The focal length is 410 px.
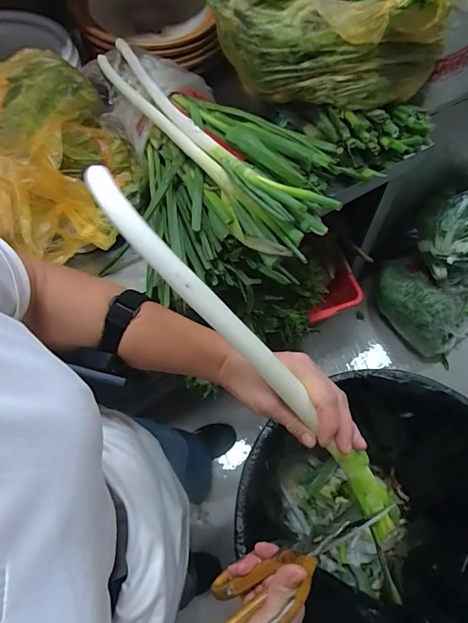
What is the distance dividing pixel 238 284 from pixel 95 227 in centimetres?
25.1

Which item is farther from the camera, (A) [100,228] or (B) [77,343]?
(A) [100,228]

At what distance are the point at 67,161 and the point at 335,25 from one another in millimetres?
483

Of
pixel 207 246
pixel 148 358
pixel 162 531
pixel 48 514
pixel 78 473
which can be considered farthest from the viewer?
pixel 207 246

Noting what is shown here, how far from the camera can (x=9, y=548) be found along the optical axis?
0.187m

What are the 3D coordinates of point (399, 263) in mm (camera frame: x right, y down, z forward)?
(660, -192, 1599)

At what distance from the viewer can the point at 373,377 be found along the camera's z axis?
704mm

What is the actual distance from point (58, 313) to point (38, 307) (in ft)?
0.061

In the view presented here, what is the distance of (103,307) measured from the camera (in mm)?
394

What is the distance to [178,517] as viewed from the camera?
1.410ft

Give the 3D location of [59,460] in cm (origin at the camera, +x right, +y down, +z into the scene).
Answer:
(-9.3, 8.0, 22.0)

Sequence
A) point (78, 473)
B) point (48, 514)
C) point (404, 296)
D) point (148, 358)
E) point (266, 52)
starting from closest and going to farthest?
point (48, 514) < point (78, 473) < point (148, 358) < point (266, 52) < point (404, 296)

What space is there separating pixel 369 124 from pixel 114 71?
0.471 metres

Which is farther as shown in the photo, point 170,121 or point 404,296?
point 404,296

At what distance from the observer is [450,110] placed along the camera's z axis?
39.58 inches

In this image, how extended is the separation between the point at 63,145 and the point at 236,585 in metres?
0.654

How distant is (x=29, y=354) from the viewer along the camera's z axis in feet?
0.772

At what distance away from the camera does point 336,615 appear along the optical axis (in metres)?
0.626

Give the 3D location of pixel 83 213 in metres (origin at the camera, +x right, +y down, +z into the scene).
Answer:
(-0.244, -0.159, 0.671)

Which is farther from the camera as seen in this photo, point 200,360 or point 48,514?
point 200,360

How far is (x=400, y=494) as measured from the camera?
1.031m

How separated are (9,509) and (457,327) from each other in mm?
1582

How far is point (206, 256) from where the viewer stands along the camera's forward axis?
65.1 cm
